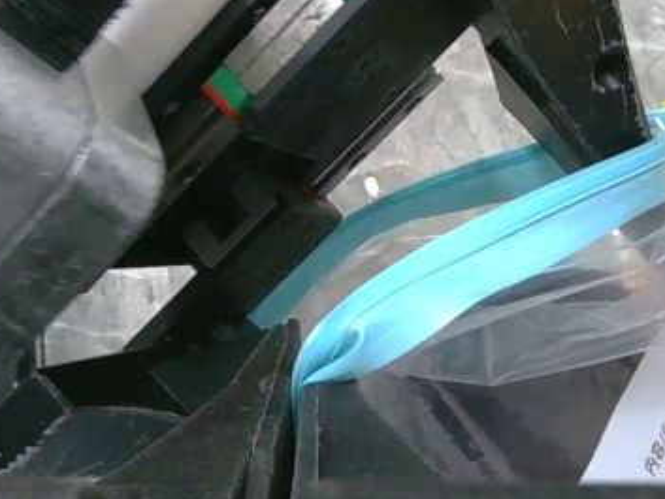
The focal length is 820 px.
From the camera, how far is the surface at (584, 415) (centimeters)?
17.0 cm
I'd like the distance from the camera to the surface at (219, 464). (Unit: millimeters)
84 mm
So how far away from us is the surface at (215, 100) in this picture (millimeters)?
125 mm
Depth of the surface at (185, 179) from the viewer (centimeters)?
13.8 cm
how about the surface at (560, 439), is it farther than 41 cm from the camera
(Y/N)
N
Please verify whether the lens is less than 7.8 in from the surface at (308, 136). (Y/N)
Y
